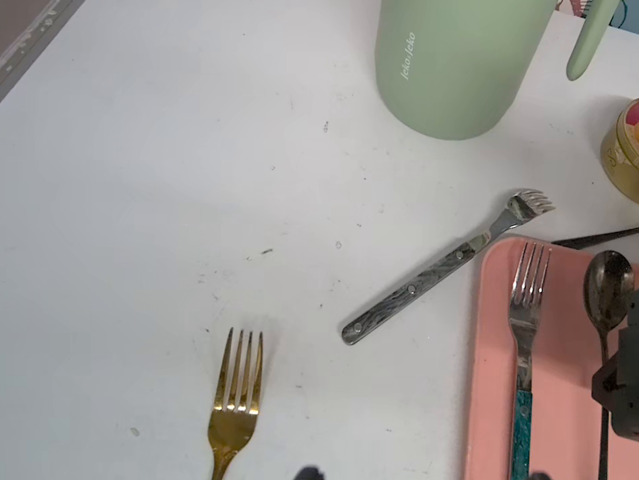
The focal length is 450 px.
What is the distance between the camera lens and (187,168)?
38.3cm

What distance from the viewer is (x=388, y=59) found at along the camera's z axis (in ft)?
1.208

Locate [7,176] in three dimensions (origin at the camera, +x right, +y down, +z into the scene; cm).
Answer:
(-21.0, -4.2, 38.1)

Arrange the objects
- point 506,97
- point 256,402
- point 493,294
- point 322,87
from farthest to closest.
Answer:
point 322,87
point 506,97
point 493,294
point 256,402

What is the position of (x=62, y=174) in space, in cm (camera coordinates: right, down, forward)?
(-17.6, -4.4, 38.1)

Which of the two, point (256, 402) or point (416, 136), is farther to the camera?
point (416, 136)

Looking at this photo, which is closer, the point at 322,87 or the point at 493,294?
the point at 493,294

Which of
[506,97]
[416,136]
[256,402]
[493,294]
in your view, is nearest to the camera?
[256,402]

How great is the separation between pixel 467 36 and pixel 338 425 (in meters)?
0.256

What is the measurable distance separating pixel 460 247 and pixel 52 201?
0.953 ft

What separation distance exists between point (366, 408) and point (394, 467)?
0.122 feet

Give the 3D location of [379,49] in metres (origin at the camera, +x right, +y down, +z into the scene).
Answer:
(0.054, -0.153, 0.385)

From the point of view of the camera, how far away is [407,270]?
338 mm

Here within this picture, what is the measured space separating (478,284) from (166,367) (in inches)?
8.52

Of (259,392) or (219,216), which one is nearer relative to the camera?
(259,392)

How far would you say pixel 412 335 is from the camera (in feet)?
1.035

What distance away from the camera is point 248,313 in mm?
328

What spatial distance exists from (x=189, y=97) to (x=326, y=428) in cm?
27.8

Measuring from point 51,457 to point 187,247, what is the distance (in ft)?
0.436

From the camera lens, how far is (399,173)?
379 millimetres

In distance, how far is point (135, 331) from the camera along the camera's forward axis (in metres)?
0.325

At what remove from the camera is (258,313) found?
328 millimetres

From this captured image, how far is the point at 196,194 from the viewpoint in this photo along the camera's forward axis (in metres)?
0.372
